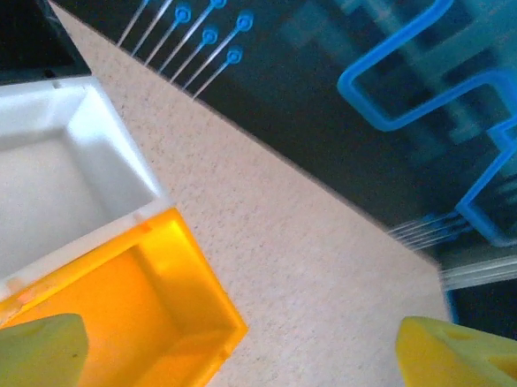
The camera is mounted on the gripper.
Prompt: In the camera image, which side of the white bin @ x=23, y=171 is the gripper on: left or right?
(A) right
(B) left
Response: A

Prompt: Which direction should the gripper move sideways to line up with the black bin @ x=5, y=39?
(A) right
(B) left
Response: B

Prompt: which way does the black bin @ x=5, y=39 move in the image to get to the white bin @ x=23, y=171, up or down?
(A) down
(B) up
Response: A

